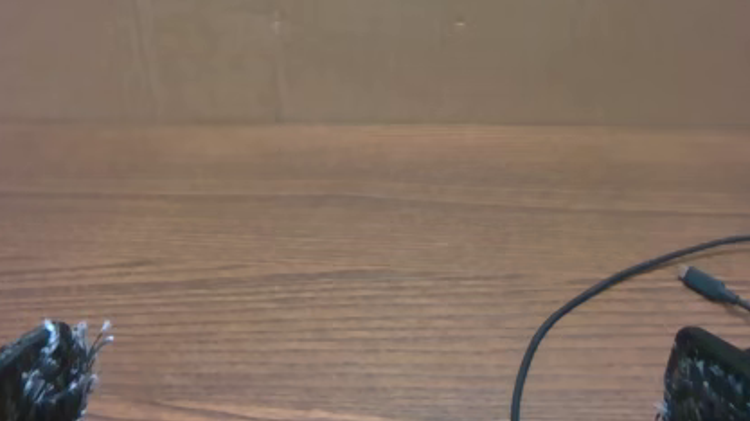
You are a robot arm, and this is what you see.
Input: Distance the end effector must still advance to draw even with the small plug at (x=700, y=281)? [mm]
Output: 237 mm
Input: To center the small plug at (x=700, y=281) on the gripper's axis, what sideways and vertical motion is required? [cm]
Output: 20.5 cm to the right and 17.0 cm down
